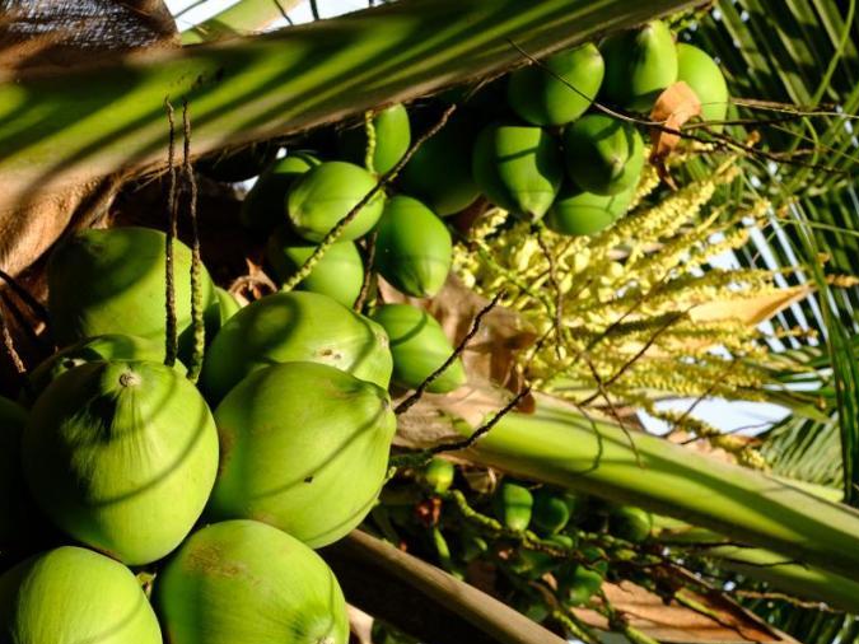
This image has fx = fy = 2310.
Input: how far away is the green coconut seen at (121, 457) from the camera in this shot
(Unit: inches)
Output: around 82 inches
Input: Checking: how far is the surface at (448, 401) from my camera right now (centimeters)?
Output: around 279 centimeters
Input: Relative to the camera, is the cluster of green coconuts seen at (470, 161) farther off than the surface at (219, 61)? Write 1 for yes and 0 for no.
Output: 1
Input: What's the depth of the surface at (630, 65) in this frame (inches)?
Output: around 114 inches
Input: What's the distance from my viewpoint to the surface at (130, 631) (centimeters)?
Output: around 209 centimeters
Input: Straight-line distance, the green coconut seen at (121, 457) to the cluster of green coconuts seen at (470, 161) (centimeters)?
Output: around 100 centimeters
